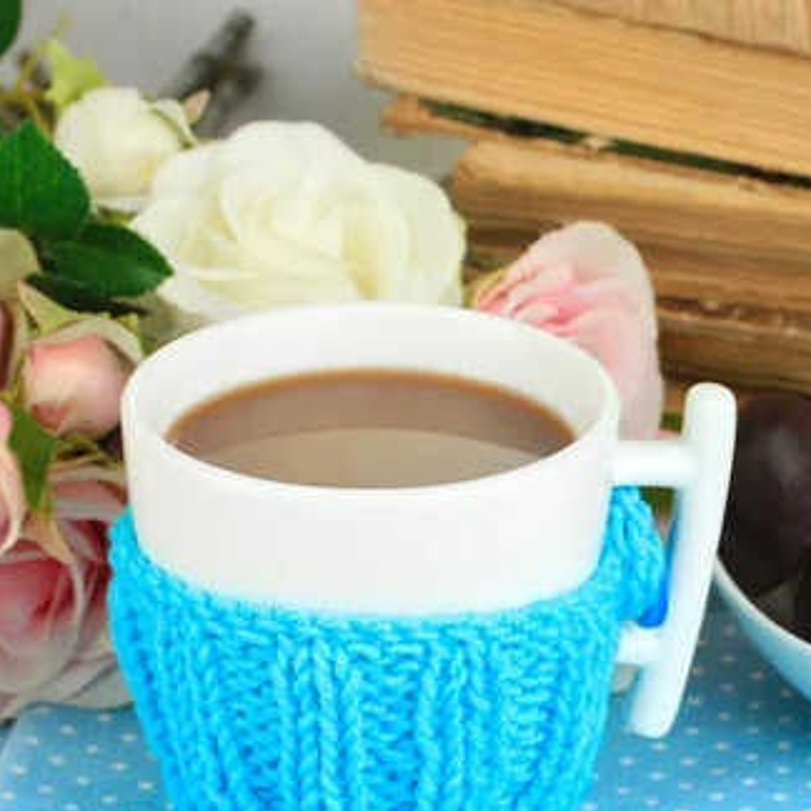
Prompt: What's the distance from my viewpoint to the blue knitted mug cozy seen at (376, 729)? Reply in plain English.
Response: The camera is separated from the blue knitted mug cozy seen at (376, 729) by 59.4 centimeters.

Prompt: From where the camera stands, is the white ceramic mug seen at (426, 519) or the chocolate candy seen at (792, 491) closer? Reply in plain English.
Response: Comparing how far the white ceramic mug seen at (426, 519) and the chocolate candy seen at (792, 491) are from the camera, the nearer is the white ceramic mug.

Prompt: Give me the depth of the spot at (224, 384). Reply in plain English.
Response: The camera sees the spot at (224, 384) at a depth of 62.3 centimeters.

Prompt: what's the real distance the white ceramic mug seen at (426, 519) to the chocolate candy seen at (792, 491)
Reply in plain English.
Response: In the real scene, the white ceramic mug seen at (426, 519) and the chocolate candy seen at (792, 491) are separated by 11.6 centimeters, point to point.

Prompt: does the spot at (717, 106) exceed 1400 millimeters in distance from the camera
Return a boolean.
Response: false

